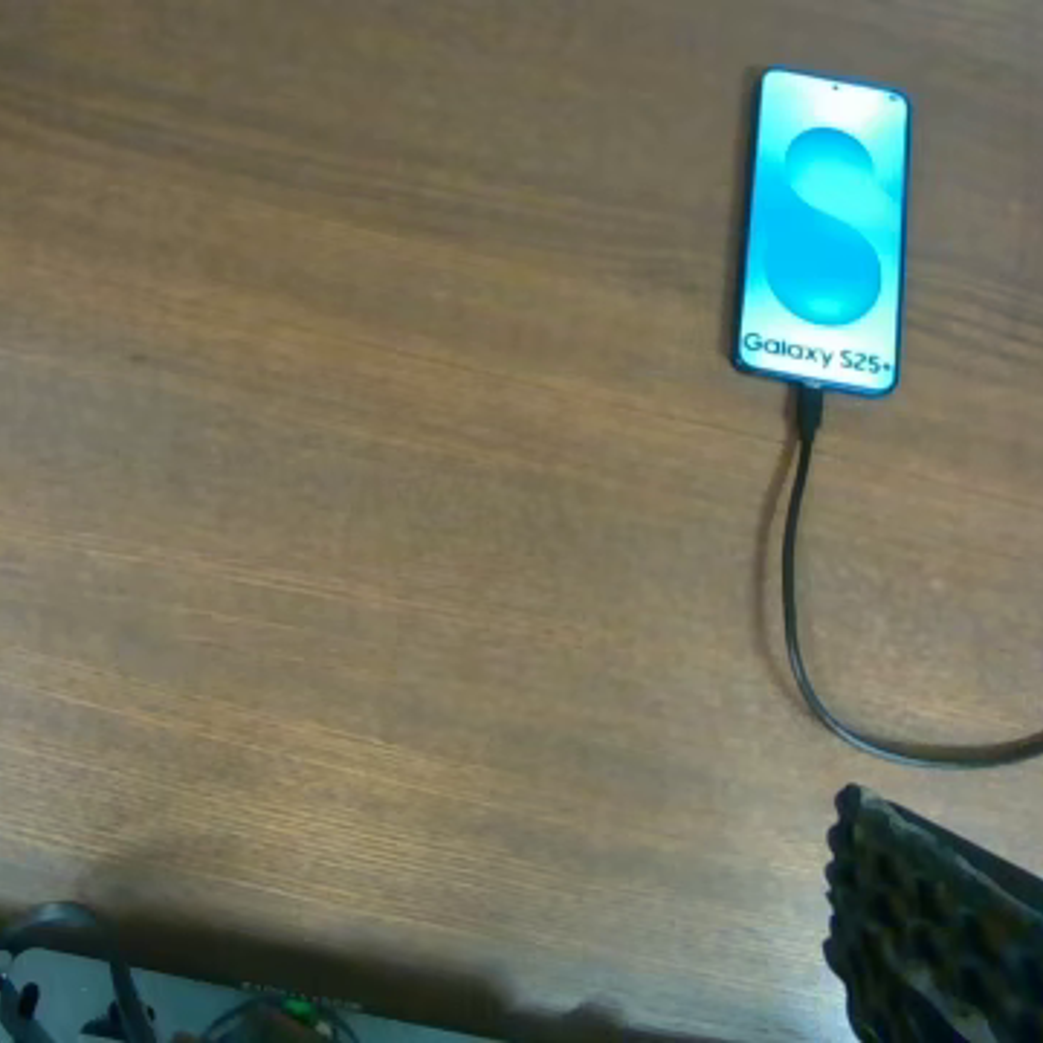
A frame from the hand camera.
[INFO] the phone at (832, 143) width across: 7cm
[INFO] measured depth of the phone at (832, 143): 44cm
